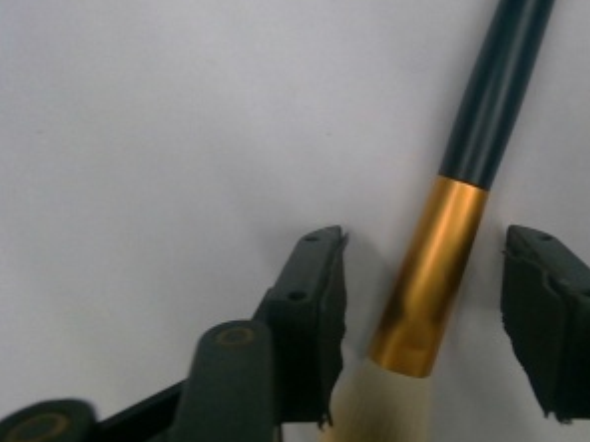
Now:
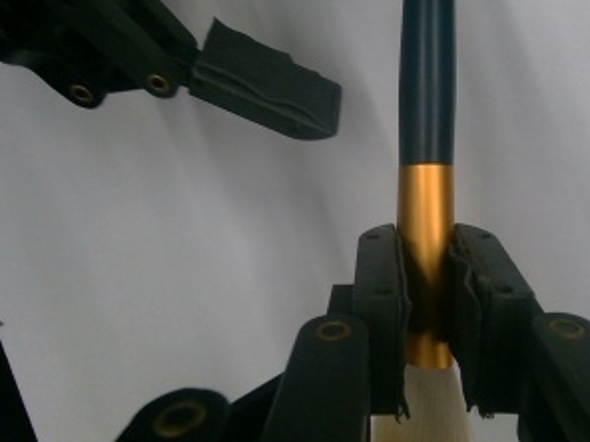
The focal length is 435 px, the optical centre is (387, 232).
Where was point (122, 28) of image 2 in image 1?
moved
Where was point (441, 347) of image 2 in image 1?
moved
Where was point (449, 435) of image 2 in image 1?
moved
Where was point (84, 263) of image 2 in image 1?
out of view
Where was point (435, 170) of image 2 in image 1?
moved
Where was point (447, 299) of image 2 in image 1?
moved
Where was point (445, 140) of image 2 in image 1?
moved
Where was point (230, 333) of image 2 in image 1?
[77, 19]
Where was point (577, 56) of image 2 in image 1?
out of view
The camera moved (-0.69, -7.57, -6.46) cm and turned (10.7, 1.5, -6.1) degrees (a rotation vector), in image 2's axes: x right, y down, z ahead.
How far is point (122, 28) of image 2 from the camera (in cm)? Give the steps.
Same point in image 1: it moved, so can't triangulate
Estimated depth ≈ 10.0 cm
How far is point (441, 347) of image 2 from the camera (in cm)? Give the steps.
Same point in image 1: it moved, so can't triangulate
Estimated depth ≈ 8.8 cm
